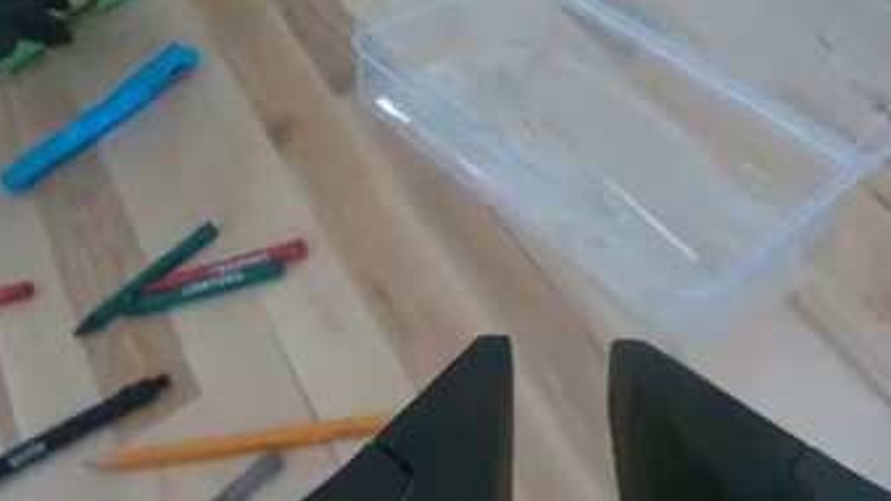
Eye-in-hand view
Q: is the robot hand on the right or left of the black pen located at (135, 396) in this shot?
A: Right
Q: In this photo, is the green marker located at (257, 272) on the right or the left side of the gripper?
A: Left
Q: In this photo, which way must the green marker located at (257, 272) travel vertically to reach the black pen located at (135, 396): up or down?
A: Down
